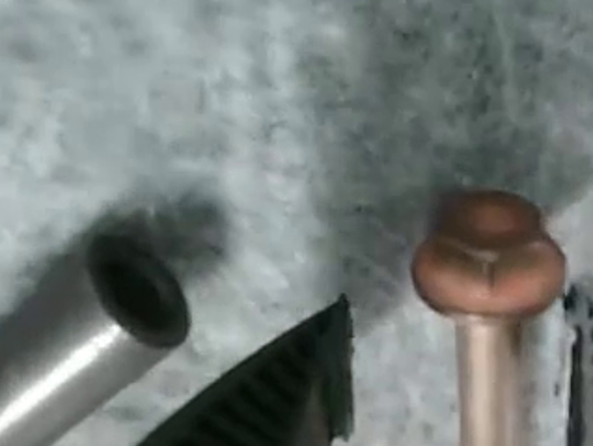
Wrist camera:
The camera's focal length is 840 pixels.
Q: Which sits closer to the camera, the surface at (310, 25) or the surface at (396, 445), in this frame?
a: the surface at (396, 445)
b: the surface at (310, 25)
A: b
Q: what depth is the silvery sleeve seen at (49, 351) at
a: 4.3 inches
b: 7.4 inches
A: a
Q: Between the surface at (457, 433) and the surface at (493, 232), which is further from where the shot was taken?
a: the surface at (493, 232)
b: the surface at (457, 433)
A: b
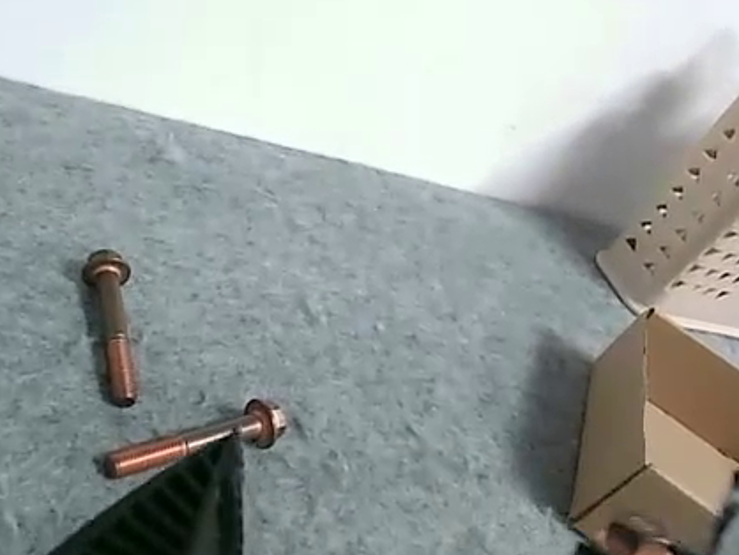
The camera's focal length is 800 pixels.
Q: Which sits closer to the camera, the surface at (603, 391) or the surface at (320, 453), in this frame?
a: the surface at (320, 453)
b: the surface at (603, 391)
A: a
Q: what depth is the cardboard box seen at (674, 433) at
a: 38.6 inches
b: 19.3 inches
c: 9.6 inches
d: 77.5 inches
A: b
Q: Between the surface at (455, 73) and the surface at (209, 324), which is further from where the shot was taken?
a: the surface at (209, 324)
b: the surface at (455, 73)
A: b
